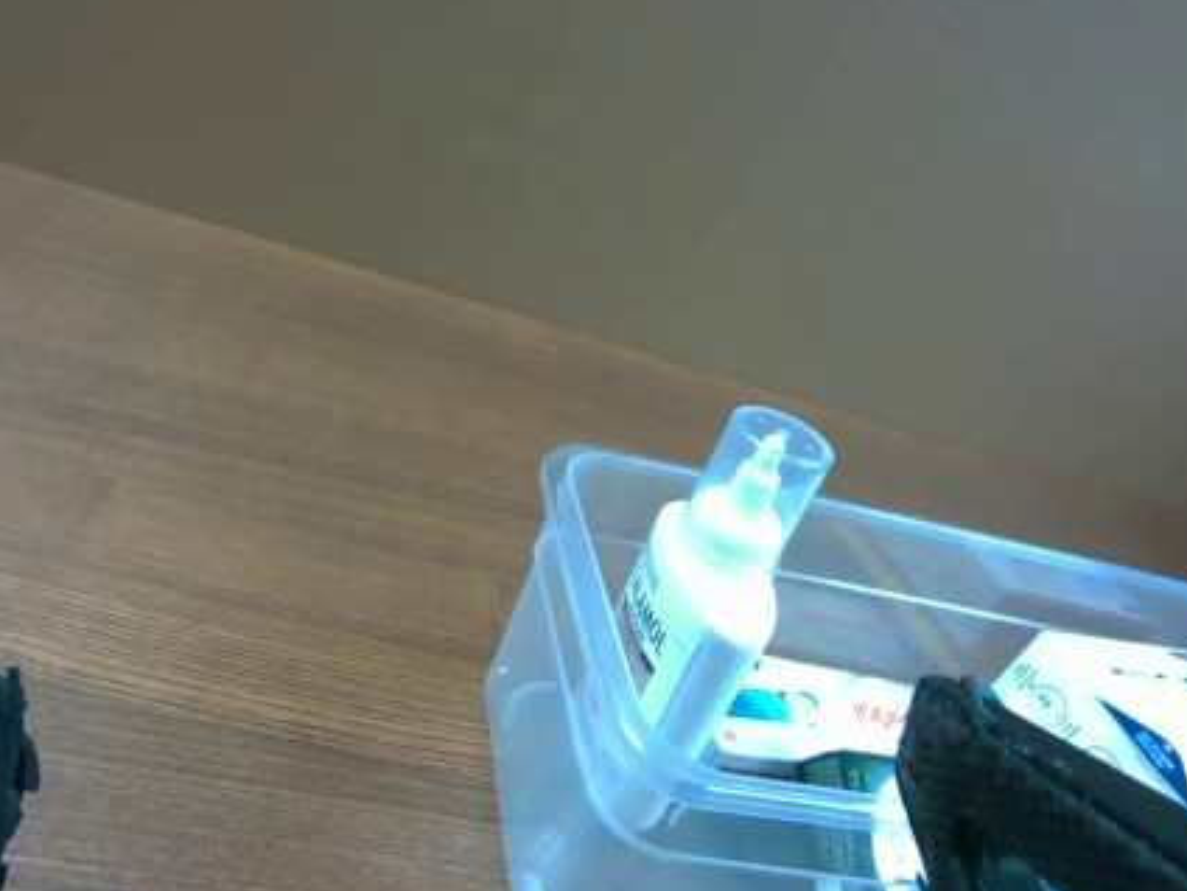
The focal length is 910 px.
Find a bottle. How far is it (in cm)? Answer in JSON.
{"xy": [701, 603], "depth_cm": 24.3}
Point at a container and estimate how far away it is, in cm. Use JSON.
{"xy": [919, 598], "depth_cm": 35.6}
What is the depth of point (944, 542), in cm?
34.1
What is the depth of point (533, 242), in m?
0.612
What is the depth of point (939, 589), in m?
0.354
